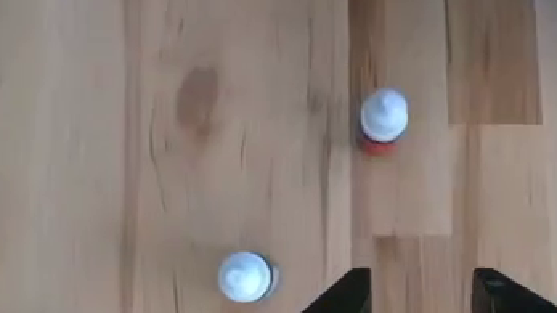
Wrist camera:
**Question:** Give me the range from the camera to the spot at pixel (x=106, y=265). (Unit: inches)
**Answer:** That's 8.9 inches.

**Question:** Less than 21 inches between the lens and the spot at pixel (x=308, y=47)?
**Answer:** yes

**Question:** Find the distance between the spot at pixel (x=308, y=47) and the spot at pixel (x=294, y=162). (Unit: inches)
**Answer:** Just about 2.1 inches.

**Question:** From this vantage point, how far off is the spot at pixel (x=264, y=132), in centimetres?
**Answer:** Somewhere near 23.2 centimetres.

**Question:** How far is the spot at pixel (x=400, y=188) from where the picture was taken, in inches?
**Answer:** 8.7 inches or so.

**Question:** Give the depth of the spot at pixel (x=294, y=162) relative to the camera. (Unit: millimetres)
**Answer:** 228 millimetres from the camera.

